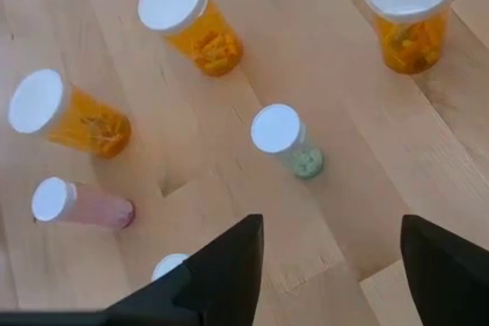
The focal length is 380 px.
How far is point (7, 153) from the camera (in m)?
0.326
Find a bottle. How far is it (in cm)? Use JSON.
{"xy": [281, 138], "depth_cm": 18.6}
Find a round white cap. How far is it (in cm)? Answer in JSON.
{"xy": [53, 196], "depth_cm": 21.9}
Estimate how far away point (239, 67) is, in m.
0.280
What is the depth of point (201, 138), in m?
0.273
